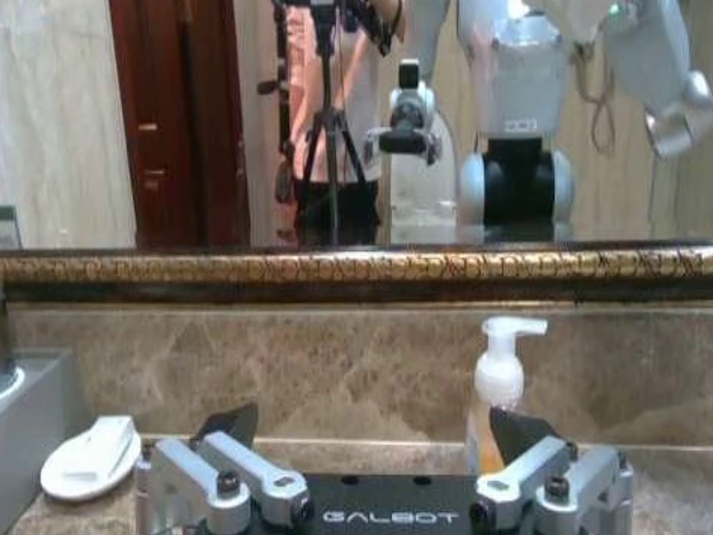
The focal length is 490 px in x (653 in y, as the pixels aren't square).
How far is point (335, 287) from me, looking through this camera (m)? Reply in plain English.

Measured from the camera, point (335, 287) is 0.531 meters away.

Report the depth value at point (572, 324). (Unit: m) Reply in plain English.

Point (572, 324) has a depth from the camera of 0.515 meters.

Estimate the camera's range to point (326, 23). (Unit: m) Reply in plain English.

In this image, the depth of point (326, 23) is roughly 1.473 meters.

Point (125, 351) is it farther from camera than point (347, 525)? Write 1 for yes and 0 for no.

1

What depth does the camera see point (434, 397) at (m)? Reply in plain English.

The estimated depth of point (434, 397) from the camera is 0.542 meters.

